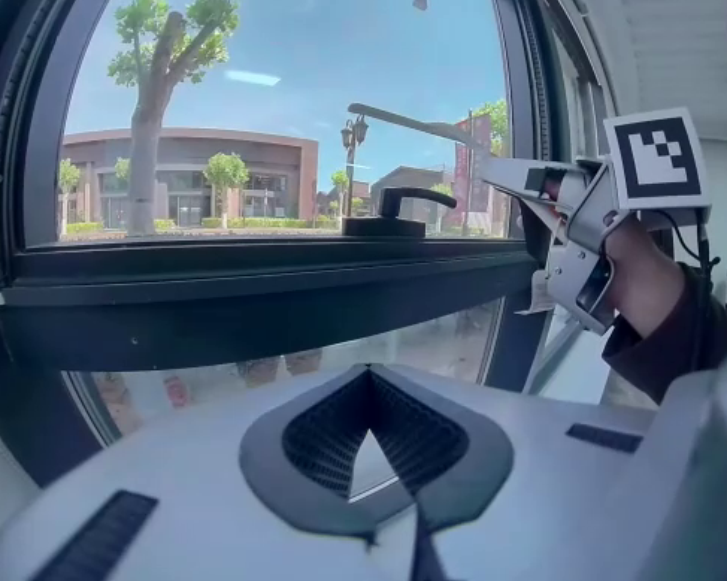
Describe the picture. An empty gripper faces a dark-framed window overlooking trees and a low building, while a hand at the right works a second gripper device with a long, thin grey bar extending in front of the glass.
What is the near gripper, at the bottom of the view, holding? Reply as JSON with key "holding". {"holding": null}
Estimate the distance from the camera to the squeegee blade @ (403, 121). 27.6 cm
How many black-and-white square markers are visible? Just one
Which of these two is further from the camera: point (415, 135), point (288, 221)? point (415, 135)
Tell me the distance between the camera and point (311, 199). 25.0 cm
